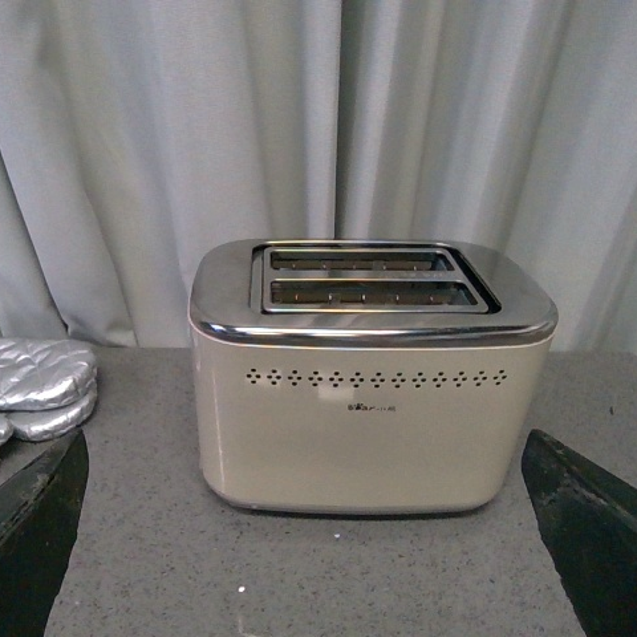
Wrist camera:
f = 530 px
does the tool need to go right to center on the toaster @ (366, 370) yep
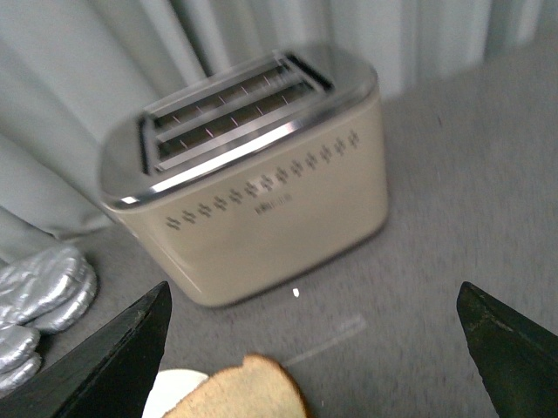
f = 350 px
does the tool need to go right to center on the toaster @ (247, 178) nope
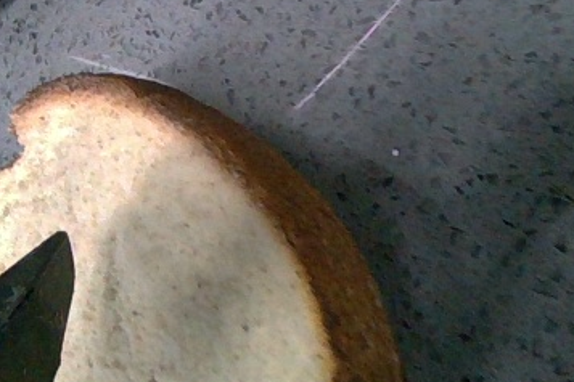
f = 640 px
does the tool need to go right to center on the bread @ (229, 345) nope
